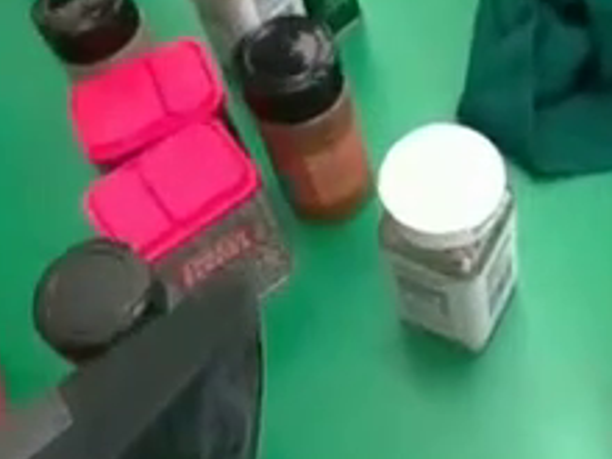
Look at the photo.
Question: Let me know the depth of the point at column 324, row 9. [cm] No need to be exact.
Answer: As far as I can tell, the point at column 324, row 9 is 48 cm from the camera.

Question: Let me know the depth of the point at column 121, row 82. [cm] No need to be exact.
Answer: As far as I can tell, the point at column 121, row 82 is 41 cm from the camera.

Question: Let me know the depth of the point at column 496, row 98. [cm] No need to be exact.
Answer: As far as I can tell, the point at column 496, row 98 is 44 cm from the camera.

